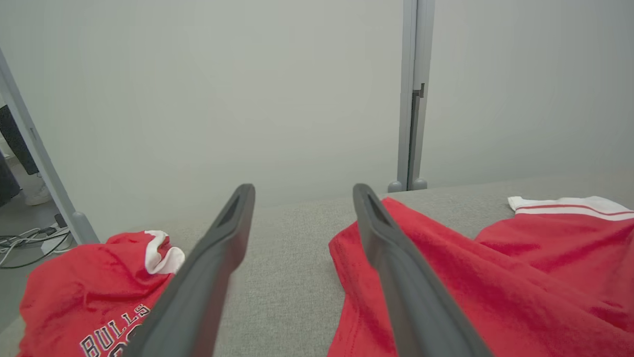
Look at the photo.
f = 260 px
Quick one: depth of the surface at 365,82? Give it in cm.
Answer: The surface at 365,82 sits about 61.6 cm away.
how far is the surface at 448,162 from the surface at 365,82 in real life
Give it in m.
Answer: ~0.330 m
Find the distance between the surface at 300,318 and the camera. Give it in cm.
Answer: 23.3 cm, roughly.
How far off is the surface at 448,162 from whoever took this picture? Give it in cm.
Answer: 72.0 cm or so.
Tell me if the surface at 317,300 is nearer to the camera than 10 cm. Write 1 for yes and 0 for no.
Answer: 0
